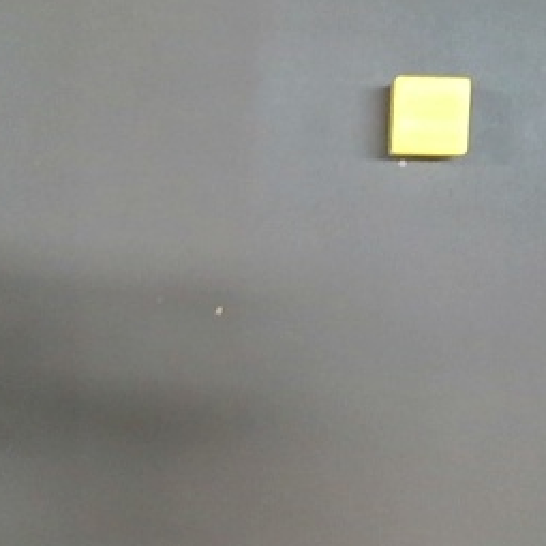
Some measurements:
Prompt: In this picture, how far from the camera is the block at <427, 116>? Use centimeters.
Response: about 54.3cm

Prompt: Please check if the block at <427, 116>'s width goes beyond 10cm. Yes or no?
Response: no

